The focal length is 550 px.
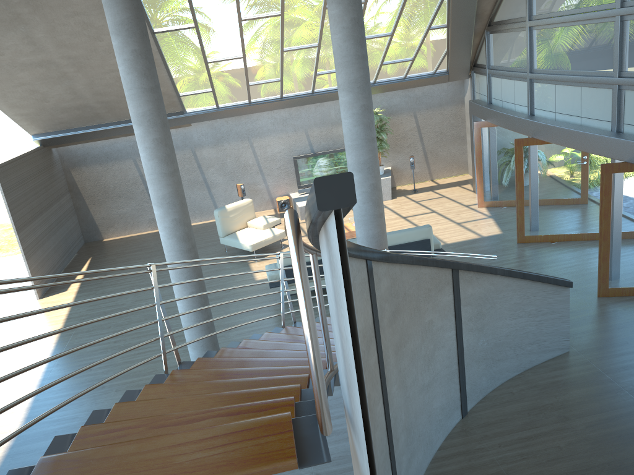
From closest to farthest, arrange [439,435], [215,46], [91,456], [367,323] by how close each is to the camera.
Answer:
[91,456] < [367,323] < [439,435] < [215,46]

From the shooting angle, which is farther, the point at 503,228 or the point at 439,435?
the point at 503,228

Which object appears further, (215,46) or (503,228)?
(503,228)

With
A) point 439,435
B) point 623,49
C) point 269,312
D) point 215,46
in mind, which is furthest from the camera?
point 215,46

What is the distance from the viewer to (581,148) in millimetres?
8157

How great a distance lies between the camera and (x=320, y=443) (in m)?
1.96

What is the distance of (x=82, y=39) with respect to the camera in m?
9.39

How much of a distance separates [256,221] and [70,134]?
4798 millimetres

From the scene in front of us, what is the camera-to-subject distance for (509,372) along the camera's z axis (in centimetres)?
641

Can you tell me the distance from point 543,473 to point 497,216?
759 cm

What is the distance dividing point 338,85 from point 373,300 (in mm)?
3209

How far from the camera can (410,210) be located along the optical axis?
43.5ft

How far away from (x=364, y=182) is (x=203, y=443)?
4.77 meters

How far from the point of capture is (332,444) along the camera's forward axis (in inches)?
229

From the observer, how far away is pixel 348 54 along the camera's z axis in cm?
601

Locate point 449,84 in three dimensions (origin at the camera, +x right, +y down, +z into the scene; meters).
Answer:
(3.58, -4.16, 14.89)

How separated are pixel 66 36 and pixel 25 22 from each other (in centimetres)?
69

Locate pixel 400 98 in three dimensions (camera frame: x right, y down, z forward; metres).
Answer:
(2.26, -3.76, 14.79)

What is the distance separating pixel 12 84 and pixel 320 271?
686 cm

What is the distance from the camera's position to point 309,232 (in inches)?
73.5

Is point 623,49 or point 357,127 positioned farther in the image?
point 623,49

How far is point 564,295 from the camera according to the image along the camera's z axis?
6527 mm

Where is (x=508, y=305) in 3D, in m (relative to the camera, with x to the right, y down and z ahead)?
(2.14, 0.76, 6.14)
